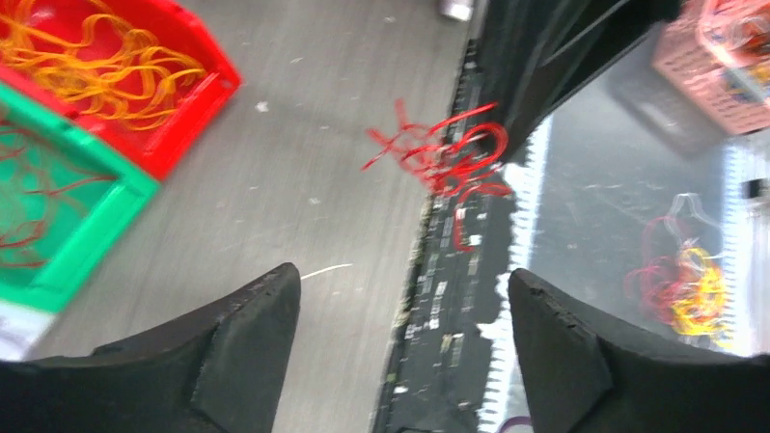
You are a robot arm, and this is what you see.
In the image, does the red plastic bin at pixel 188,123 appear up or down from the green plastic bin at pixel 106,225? up
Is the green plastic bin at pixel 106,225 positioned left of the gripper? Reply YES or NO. YES.
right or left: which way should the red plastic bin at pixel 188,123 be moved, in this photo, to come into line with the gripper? right
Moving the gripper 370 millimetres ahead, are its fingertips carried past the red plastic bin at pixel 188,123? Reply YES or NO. YES.
